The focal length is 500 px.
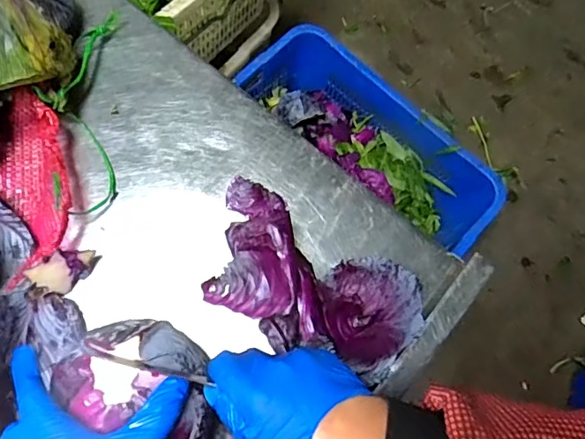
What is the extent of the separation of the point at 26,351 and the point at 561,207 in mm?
1304

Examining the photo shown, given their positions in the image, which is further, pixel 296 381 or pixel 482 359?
pixel 482 359

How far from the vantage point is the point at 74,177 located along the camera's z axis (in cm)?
48.7

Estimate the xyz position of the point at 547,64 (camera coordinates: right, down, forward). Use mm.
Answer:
(681, -414, 1401)

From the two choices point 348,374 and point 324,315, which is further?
point 324,315

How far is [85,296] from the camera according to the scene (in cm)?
46.7

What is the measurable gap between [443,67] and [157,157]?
1093 mm

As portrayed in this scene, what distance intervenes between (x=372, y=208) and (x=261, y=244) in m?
0.124

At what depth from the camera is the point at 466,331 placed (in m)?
1.262

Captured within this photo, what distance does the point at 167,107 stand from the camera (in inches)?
20.22

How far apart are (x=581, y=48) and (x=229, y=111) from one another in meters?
1.374

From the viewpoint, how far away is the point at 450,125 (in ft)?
4.408

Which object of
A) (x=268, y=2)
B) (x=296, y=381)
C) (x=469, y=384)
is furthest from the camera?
(x=469, y=384)

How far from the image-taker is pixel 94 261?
471 millimetres

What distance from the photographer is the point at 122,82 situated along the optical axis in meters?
0.515

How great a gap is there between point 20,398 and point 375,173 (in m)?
0.852

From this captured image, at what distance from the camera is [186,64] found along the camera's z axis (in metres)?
0.523

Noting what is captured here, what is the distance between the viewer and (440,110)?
1338mm

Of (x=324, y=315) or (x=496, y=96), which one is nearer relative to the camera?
(x=324, y=315)

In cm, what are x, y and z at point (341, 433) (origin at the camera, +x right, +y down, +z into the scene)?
(3.0, 13.0, 31.0)

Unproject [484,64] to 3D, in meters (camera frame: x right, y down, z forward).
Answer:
(0.501, -0.406, 1.356)

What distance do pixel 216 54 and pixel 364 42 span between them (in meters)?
0.510

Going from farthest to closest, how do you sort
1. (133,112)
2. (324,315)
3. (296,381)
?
(133,112)
(324,315)
(296,381)
